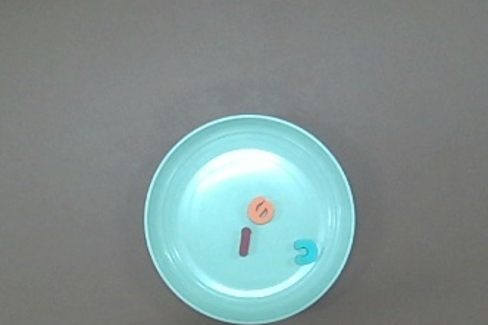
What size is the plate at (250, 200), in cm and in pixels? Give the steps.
Physical span ≈ 19.7 cm
Opposite edges: (176, 145), (323, 293)
Span in pixels = √((323 - 176)² + (293 - 145)²) = 209 px
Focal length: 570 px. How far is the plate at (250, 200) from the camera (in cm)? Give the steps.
Depth = focal length × physical span / span in pixels = 570 × 19.7 / 209 = 53.7 cm
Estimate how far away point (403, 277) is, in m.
0.561
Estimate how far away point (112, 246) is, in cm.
56.1
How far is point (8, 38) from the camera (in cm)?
54.6
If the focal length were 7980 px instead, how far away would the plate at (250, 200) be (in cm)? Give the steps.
Depth = focal length × physical span / span in pixels = 7980 × 19.7 / 209 = 752.2 cm
